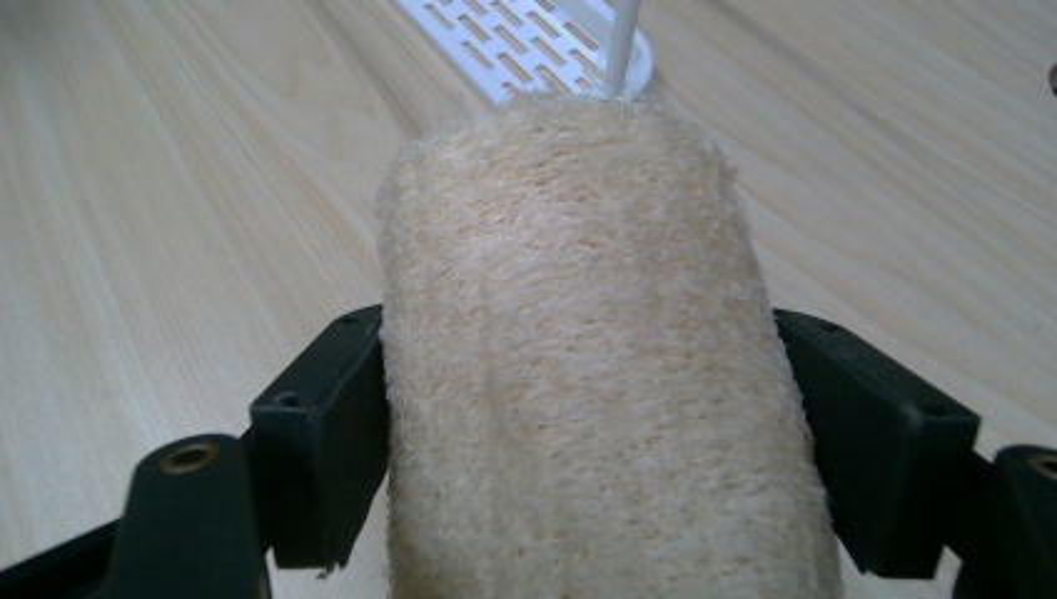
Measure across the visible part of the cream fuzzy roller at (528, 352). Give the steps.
Real size ≈ 5.8 cm
Edge pixels: (388, 357), (782, 344)
Apparent size = √((782 − 388)² + (357 − 344)²) = 394 px
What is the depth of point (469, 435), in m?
0.068
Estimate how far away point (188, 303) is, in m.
0.182
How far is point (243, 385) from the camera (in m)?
0.169
